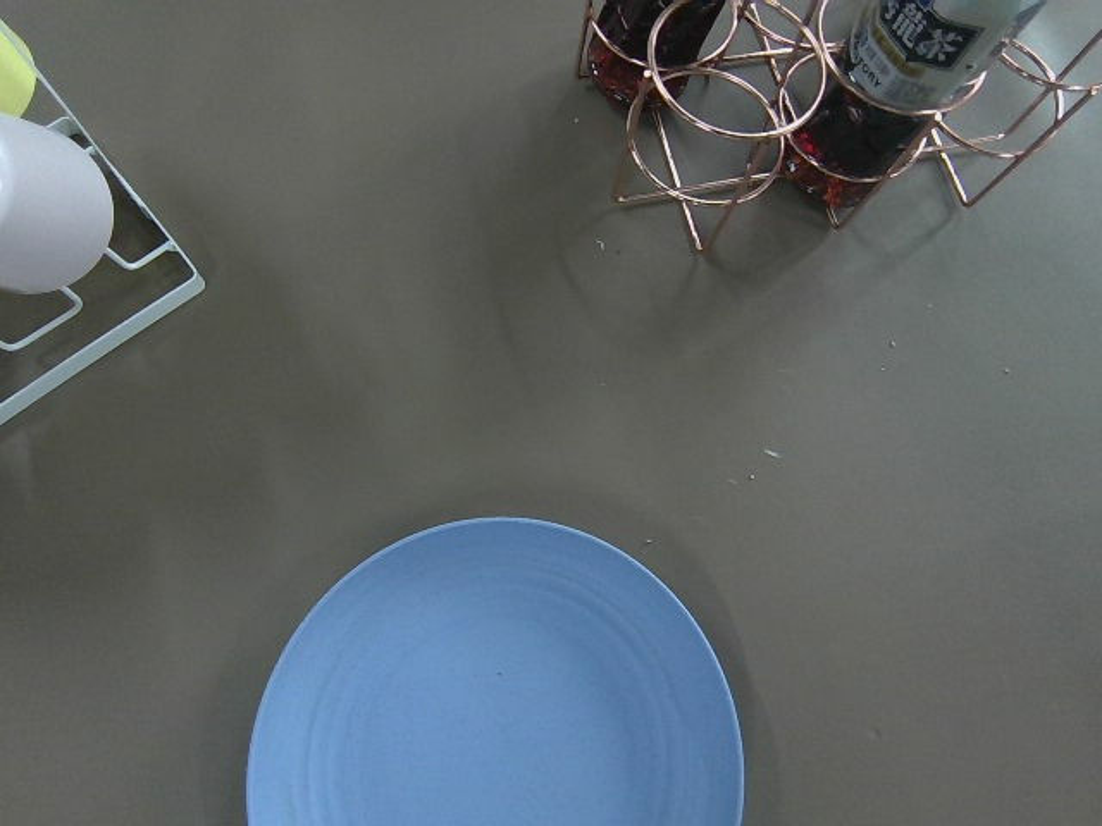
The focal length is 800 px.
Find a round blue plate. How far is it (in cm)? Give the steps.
Location: (500, 671)
Opposite edges: (274, 671), (720, 671)
Size in pixels = 720 − 274 = 446 px
Actual size ≈ 21.2 cm
Depth = focal length × actual size / size in pixels = 800 × 21.2 / 446 = 38.0 cm
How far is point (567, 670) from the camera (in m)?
0.403
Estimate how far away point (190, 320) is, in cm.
43.9
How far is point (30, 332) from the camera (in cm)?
42.7
